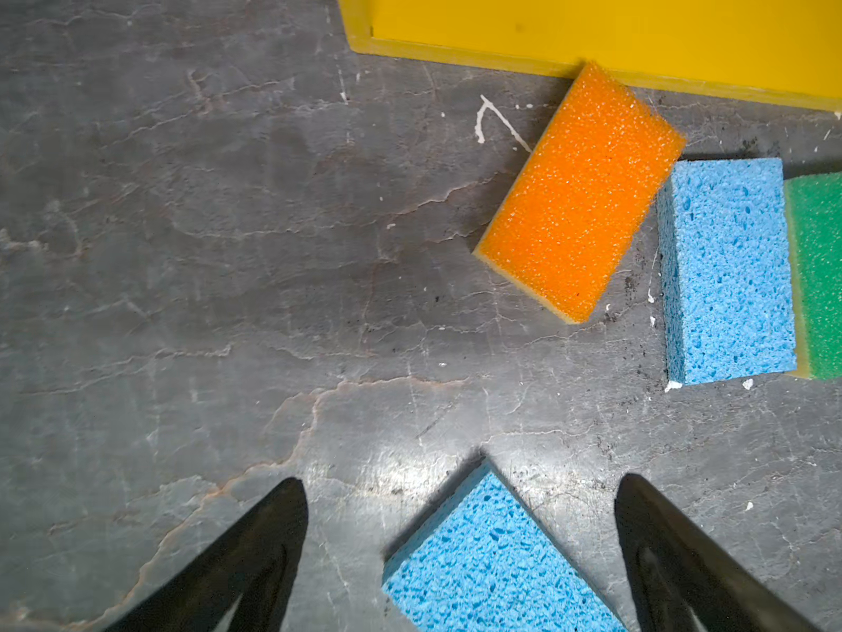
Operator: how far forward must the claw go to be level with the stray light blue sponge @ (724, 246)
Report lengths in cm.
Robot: 13.4 centimetres
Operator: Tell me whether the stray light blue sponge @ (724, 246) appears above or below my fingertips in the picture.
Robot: Above
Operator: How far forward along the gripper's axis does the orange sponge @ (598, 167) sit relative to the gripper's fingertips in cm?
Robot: 13.7 centimetres
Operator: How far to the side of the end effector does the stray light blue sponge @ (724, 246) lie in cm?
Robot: Right by 15.5 centimetres
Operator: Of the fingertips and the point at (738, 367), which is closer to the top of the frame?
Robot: The point at (738, 367)
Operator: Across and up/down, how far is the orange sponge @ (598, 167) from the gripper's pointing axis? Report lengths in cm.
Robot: Right by 7.5 centimetres and up by 6.2 centimetres
